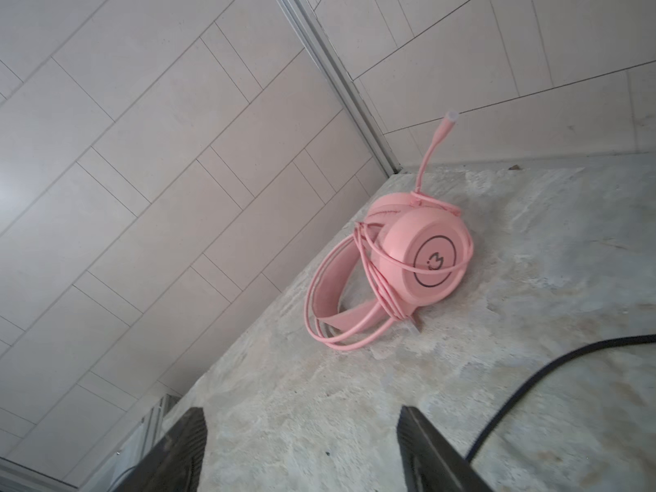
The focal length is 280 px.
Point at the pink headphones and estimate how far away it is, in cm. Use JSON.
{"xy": [411, 263], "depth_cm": 27.5}
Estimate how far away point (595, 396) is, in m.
0.18
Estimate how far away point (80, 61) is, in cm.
47.0
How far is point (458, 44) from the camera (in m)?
0.36
